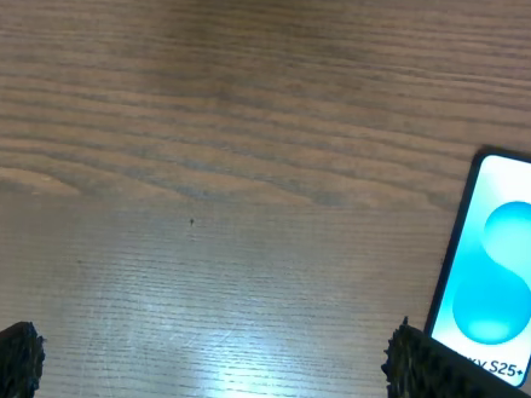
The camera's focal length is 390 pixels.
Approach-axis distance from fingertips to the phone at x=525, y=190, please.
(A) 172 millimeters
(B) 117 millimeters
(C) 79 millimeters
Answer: A
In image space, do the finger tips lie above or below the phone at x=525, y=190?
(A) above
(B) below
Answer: B
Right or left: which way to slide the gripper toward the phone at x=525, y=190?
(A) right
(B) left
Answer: A
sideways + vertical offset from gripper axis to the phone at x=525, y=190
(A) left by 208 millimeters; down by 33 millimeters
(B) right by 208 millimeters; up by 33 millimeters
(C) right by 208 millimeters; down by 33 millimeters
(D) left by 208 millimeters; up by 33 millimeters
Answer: C
